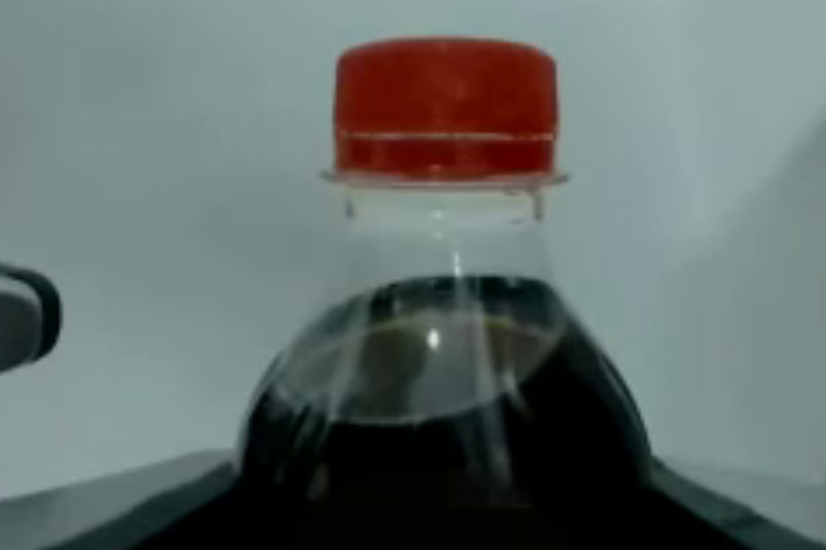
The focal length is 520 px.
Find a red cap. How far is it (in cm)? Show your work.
Pixel: (446, 106)
Opposite edges: (446, 40), (446, 183)
Size in pixels = 183 - 40 = 143 px
Actual size ≈ 2.2 cm
Depth = focal length · actual size / size in pixels = 520 · 2.2 / 143 = 8.0 cm
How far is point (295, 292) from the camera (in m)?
0.303
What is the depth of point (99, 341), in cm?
25.3
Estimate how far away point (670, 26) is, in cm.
41.3
